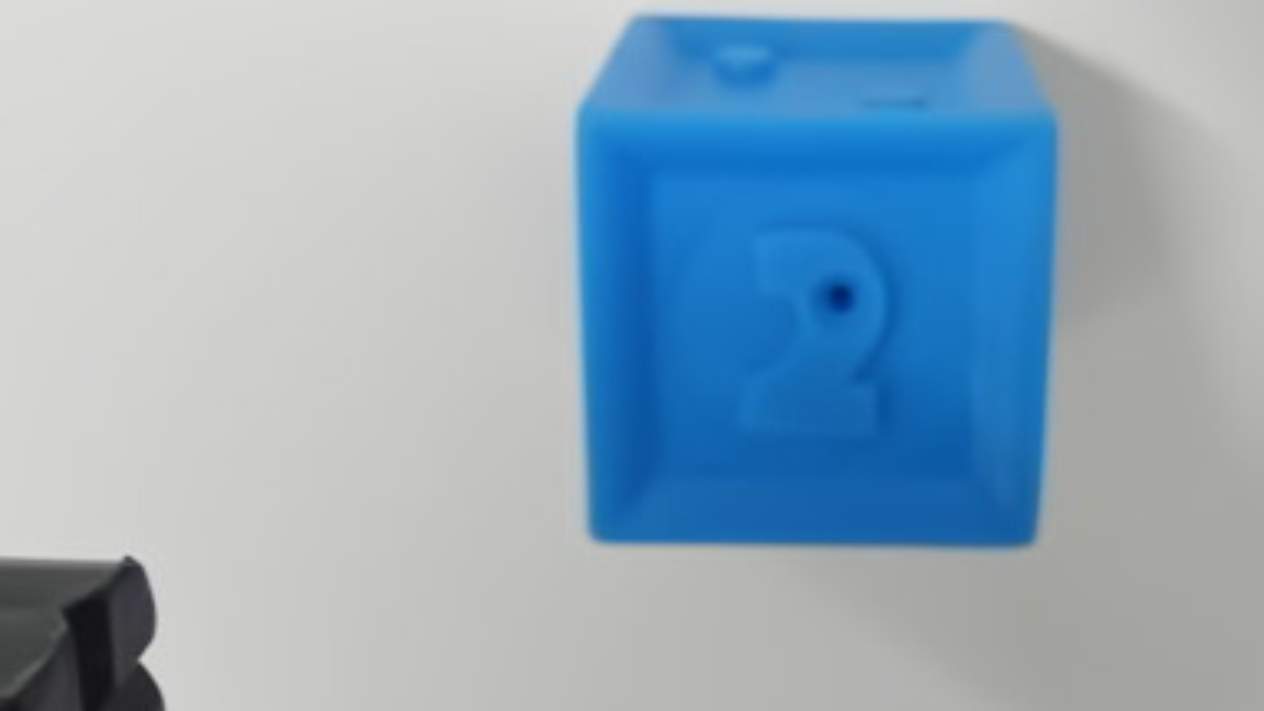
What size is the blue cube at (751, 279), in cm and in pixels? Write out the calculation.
Real span ≈ 5.4 cm
Edges: (585, 278), (1053, 283)
Span in pixels = √((1053 - 585)² + (283 - 278)²) = 468 px
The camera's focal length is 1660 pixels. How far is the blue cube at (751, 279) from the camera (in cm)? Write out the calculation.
Depth = focal length × real span / span in pixels = 1660 × 5.4 / 468 = 19.2 cm
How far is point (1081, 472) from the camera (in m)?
0.251
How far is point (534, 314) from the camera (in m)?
0.244
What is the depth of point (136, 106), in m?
0.235
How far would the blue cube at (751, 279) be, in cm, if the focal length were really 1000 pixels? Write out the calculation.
Depth = focal length × real span / span in pixels = 1000 × 5.4 / 468 = 11.5 cm
